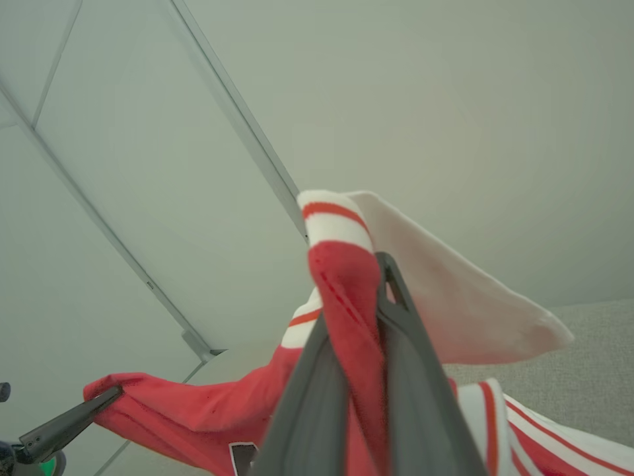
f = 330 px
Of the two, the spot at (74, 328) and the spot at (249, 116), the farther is the spot at (74, 328).
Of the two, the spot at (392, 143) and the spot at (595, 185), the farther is the spot at (392, 143).
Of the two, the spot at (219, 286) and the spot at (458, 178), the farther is the spot at (219, 286).
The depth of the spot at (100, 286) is 1.273 metres.
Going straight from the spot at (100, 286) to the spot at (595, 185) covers 1.487 metres.
